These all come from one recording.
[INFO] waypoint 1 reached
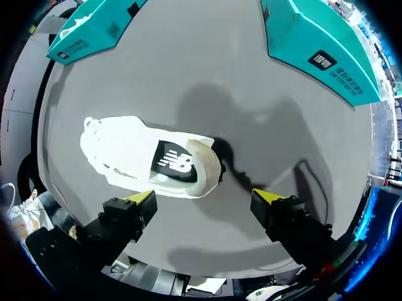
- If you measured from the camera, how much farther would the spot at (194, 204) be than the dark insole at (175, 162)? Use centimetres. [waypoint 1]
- about 4.1 cm
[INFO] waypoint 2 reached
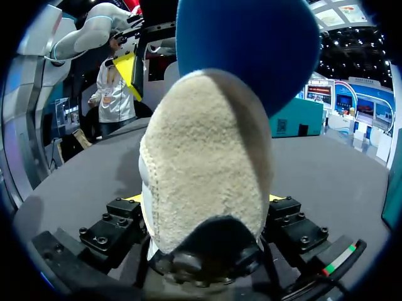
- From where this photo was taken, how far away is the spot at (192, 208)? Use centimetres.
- about 4.9 cm
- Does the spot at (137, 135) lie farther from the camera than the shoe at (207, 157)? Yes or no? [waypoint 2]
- yes
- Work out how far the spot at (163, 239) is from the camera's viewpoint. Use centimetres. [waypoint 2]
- about 4.9 cm
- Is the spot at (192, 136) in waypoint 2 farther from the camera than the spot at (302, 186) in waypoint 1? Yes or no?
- no
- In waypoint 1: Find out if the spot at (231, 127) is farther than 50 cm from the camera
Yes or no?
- no
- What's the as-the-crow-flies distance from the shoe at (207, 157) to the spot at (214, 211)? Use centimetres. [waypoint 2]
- about 2.2 cm
